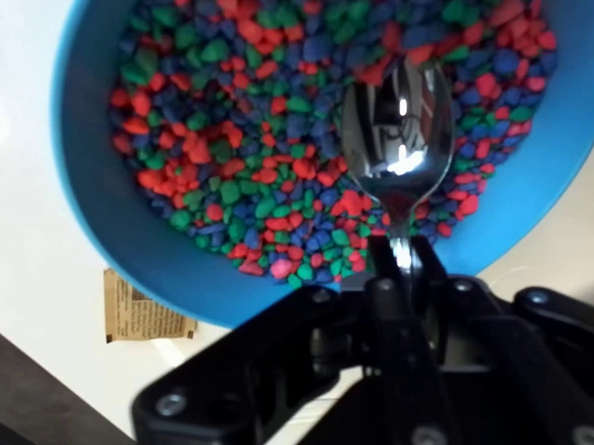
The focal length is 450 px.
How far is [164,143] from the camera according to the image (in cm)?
15.0

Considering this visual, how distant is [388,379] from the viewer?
0.082m

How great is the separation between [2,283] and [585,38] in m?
0.269

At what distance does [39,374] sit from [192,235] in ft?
6.304

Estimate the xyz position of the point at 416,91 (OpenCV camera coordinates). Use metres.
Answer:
(0.041, -0.045, 0.155)

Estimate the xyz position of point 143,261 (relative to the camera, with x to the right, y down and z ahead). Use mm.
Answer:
(-53, 14, 160)

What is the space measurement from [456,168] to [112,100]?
0.129 metres

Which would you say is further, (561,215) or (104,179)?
(561,215)

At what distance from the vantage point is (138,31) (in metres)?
0.125

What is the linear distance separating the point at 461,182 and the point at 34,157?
0.177m

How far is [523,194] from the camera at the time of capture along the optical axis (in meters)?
0.180

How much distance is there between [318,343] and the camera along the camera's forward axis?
0.118 metres

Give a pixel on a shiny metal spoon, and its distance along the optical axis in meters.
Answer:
[398,135], 0.160 meters

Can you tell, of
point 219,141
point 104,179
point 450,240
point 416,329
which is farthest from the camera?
point 450,240

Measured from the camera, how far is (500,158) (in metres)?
0.183

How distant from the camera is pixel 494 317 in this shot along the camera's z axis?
102 millimetres

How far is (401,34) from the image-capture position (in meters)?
0.146

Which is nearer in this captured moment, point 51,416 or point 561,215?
point 561,215
